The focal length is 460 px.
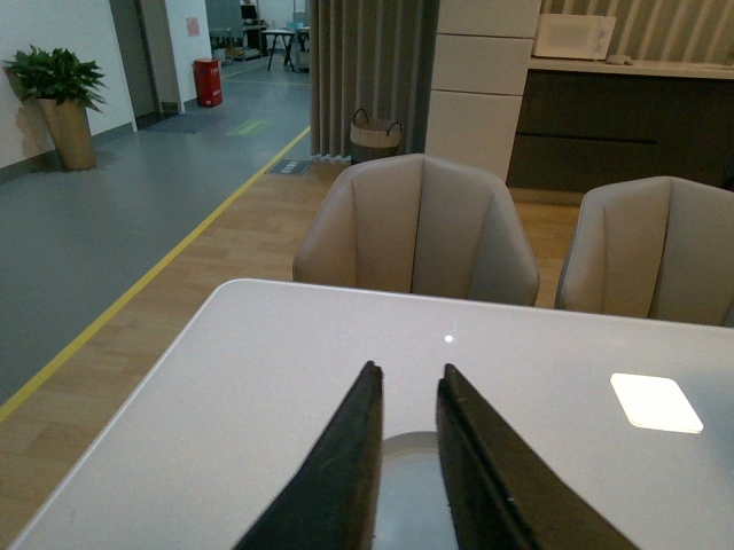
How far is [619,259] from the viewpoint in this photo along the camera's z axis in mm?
872

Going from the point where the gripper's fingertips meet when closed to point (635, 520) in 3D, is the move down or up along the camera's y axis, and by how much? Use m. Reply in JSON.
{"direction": "down", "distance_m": 0.219}

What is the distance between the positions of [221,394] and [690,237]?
872 millimetres

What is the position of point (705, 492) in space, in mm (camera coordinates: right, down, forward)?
(362, 225, 485)

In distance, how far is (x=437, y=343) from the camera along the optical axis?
70.5 cm

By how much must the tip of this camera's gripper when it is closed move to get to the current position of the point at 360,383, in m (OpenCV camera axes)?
(-0.010, -0.002, -0.016)

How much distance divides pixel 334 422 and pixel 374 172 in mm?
850

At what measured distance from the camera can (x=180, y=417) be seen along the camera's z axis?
1.826ft

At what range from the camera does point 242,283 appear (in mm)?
843

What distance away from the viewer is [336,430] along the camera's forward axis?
75 mm

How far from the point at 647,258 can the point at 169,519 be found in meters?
0.90

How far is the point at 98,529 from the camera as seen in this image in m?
0.43

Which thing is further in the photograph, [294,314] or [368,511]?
[294,314]

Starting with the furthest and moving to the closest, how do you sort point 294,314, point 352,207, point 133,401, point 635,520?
point 352,207, point 294,314, point 133,401, point 635,520

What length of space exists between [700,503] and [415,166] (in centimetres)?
67.4

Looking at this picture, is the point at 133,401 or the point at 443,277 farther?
the point at 443,277

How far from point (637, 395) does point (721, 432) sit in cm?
9.6

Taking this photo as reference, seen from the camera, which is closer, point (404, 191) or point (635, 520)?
point (635, 520)

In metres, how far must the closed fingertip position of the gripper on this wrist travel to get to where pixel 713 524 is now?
0.54

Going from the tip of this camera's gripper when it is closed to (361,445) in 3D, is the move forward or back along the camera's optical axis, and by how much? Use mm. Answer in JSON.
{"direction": "back", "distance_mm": 30}

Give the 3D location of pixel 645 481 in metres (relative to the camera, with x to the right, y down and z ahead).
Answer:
(0.303, 0.218, 0.493)

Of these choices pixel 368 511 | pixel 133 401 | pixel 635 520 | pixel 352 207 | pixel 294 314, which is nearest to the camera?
pixel 368 511

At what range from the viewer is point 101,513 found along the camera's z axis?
447 mm

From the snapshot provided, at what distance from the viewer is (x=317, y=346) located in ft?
2.25

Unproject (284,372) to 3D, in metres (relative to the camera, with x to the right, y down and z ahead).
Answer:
(-0.113, 0.126, 0.631)

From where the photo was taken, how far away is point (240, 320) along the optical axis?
739 millimetres
